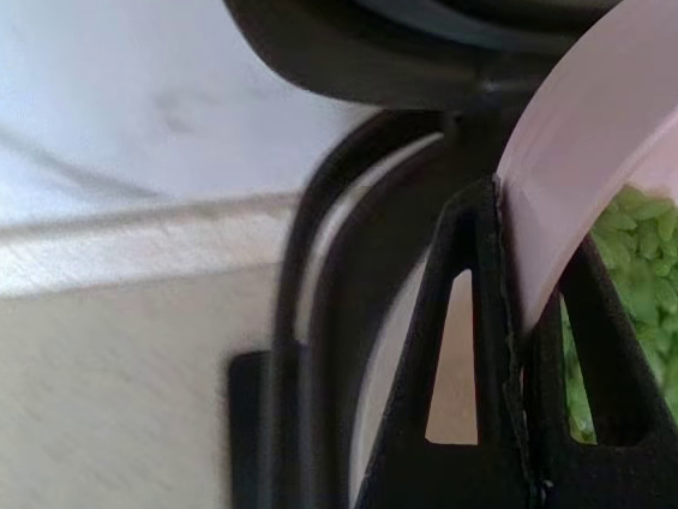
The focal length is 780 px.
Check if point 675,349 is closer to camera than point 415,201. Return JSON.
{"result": true}
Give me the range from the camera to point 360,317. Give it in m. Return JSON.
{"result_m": 0.256}
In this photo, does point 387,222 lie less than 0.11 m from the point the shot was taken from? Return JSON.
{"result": false}
